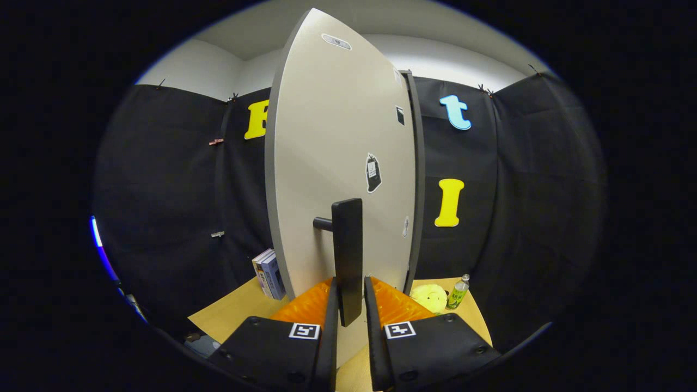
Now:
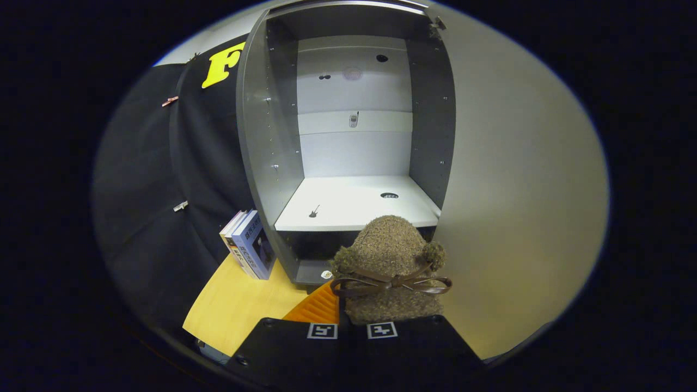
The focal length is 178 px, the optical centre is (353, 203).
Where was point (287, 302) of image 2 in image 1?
hidden
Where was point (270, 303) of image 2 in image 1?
hidden
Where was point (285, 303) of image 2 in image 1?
hidden
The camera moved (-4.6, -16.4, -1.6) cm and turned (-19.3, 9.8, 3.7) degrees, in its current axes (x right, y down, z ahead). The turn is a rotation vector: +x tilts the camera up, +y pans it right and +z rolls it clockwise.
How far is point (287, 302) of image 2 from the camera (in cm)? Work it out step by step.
In image 1: hidden, so can't triangulate
Depth by eye ≈ 44.3 cm
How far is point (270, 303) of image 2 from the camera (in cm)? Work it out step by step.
In image 1: hidden, so can't triangulate
Depth by eye ≈ 43.1 cm
